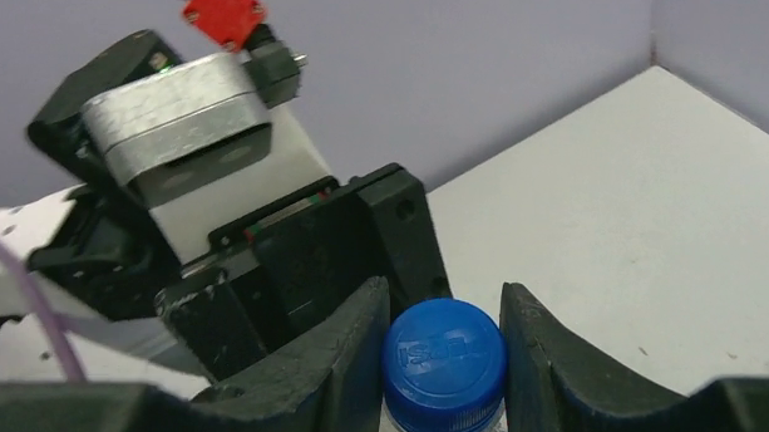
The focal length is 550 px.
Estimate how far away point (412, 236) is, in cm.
19.3
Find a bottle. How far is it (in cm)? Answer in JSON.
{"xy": [442, 403], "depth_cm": 11.6}
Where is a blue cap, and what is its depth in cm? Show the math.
Position in the image: (442, 351)
Opposite edges: (384, 371), (504, 371)
Size in the image = 504 - 384 = 120 px
Real size: about 2.7 cm
Depth = focal length * real size / size in the image = 550 * 2.7 / 120 = 12.4 cm
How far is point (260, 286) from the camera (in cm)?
18.6
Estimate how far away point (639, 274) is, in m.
0.68
